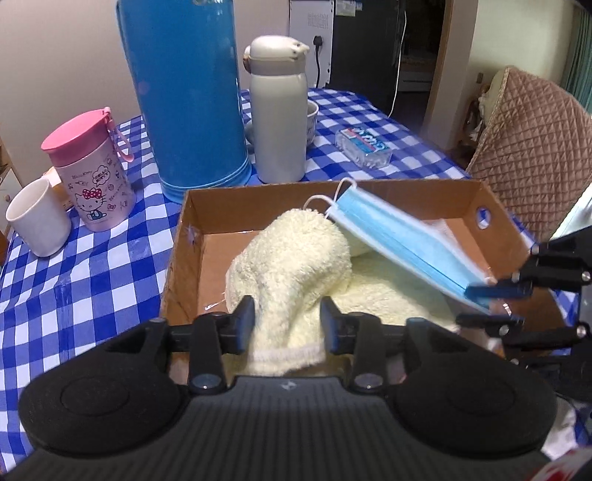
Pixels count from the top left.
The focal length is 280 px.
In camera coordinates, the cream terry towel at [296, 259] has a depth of 166 mm.
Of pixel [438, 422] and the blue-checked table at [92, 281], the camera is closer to pixel [438, 422].
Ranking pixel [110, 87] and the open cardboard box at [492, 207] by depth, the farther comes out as pixel [110, 87].
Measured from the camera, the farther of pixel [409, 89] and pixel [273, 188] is pixel [409, 89].
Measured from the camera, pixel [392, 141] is 457 mm away.
